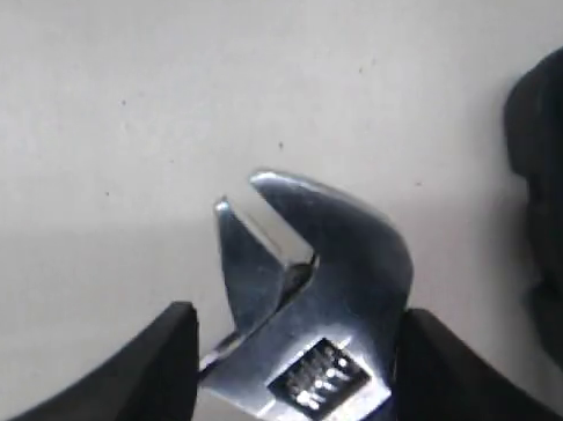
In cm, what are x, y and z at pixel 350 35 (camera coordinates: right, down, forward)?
(1.9, -4.8, 15.5)

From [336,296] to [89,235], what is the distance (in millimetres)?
76

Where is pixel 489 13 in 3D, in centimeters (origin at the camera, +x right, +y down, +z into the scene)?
(5.6, -5.3, 15.5)

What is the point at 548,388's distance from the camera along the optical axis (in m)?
0.167

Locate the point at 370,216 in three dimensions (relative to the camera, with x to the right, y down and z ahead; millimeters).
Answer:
(19, 1, 122)

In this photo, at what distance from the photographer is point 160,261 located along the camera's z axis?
0.161 metres

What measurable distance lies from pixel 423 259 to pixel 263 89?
2.58 inches

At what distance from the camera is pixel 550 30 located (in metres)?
0.155

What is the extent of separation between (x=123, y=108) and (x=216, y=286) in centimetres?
5.6

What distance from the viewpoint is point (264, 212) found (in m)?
0.159

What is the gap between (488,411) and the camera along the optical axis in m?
0.079

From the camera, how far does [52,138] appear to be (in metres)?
0.157

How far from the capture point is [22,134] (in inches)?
6.16

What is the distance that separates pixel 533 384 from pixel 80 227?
13.7cm

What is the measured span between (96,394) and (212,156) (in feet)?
0.292

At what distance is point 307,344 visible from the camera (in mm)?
124

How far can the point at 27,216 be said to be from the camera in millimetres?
159

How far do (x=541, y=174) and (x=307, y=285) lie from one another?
69 mm
